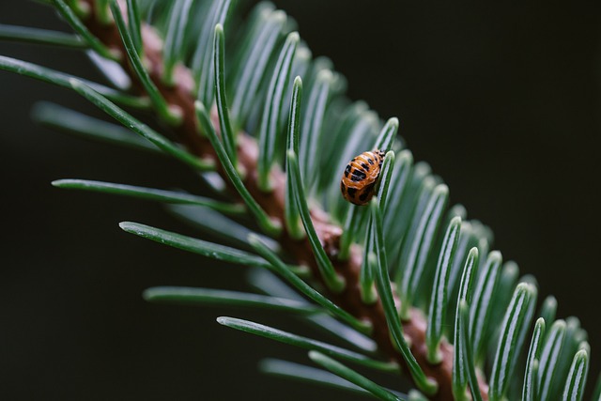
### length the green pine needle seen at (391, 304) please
2.0 centimetres

